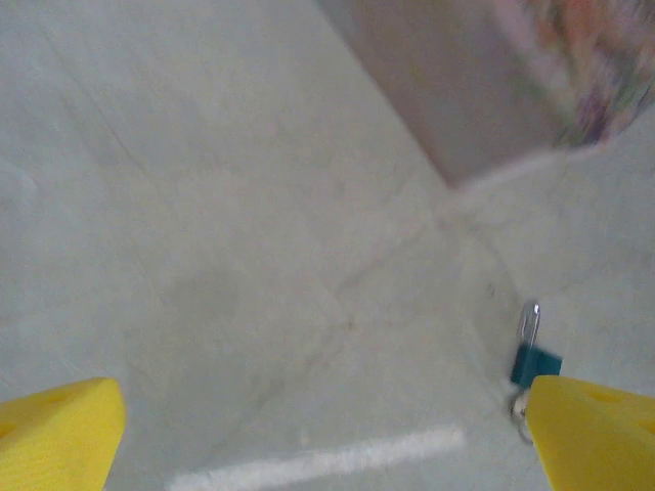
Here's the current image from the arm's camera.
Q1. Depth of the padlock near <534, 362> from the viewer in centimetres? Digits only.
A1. 23.1

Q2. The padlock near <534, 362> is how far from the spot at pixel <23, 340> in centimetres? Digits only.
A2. 25.9

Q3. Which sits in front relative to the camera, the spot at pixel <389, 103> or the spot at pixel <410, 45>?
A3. spot at pixel <410, 45>

